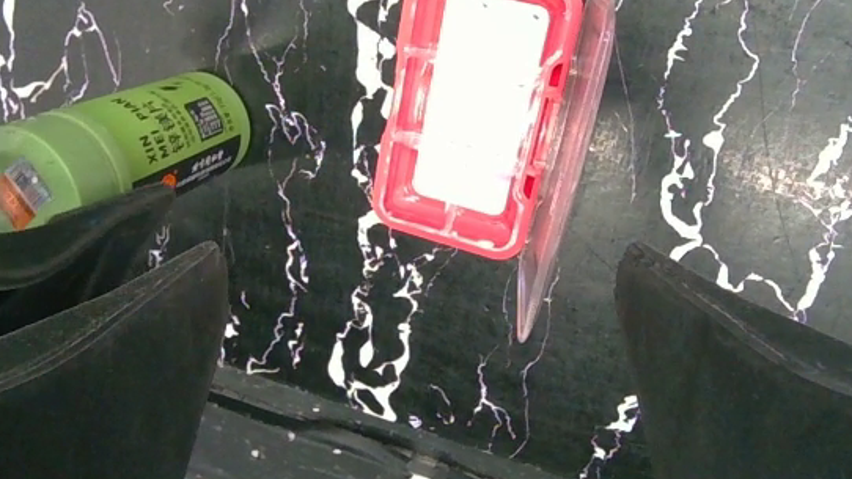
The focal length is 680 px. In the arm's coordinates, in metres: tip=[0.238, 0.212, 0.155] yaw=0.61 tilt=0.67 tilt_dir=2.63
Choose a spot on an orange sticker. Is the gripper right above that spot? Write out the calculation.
Orange sticker: at (3, 192)
Going straight down, the gripper lands at: (528, 127)
Error right in the image ≈ -0.161 m
Error up in the image ≈ -0.012 m
Image right, in the arm's axes = (cos(yaw), sin(yaw)) = (cos(0.61), sin(0.61)) = (0.820, 0.573)
Image up, in the arm's axes = (-sin(yaw), cos(yaw)) = (-0.573, 0.820)
Move = error right × image right + error up × image up = -0.161 × (0.820, 0.573) + (-0.012) × (-0.573, 0.820) = (-0.125, -0.102) m
Goal = tip + move = (0.238, 0.212) + (-0.125, -0.102) = (0.113, 0.110) m
Length of the move = √((-0.125)² + (-0.102)²) = 0.161 m
Lined up (within 0.02 m)? 0.161 ≥ 0.02, so no
